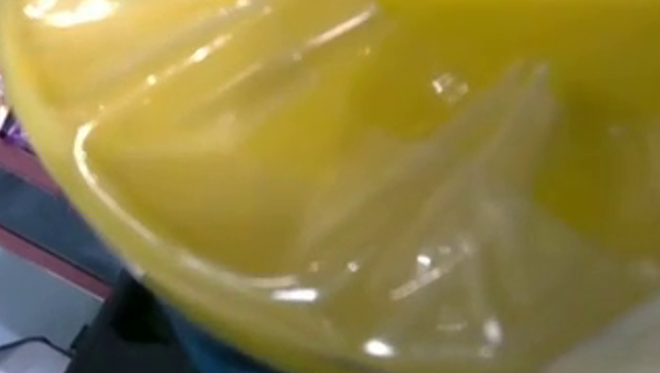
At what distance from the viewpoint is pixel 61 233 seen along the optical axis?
1092 mm

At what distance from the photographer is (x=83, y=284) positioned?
1076 millimetres

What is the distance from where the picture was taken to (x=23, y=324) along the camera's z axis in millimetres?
1132

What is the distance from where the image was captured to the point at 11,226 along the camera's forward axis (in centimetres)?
108.8
